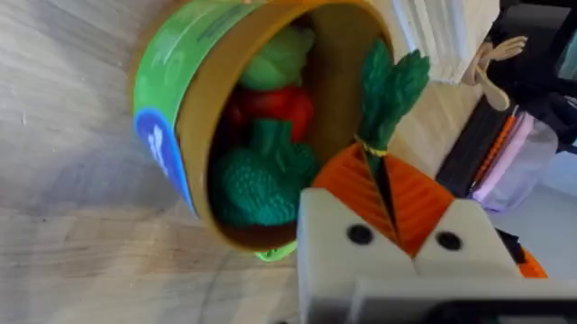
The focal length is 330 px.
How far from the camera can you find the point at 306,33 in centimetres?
18.7

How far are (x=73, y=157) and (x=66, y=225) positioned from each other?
43 millimetres

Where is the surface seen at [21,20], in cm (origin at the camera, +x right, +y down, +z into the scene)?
(-12.2, -6.7, 15.2)

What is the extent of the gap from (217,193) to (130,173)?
0.091 metres

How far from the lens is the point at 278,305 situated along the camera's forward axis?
0.413 meters

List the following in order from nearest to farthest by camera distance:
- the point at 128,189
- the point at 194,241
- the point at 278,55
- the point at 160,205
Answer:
the point at 278,55, the point at 128,189, the point at 160,205, the point at 194,241

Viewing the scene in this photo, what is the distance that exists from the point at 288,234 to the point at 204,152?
0.091 meters

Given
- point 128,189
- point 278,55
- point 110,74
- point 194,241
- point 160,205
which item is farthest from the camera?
point 194,241

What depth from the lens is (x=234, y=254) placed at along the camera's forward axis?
317 mm

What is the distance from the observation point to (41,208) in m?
0.184

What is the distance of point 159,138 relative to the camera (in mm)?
151

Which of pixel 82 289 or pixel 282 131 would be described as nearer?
pixel 282 131

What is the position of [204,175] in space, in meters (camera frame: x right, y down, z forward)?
(-0.032, 0.004, 0.129)

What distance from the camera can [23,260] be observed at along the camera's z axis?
188 mm

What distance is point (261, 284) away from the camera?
37.0cm

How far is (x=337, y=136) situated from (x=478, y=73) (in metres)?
0.368

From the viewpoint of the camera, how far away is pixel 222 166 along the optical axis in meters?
0.152

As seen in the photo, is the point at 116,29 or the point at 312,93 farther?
the point at 312,93

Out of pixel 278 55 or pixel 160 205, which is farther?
pixel 160 205

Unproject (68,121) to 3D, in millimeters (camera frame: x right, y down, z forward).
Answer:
(-119, -24, 179)

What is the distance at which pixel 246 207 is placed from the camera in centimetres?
15.9

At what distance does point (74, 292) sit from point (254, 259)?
166mm
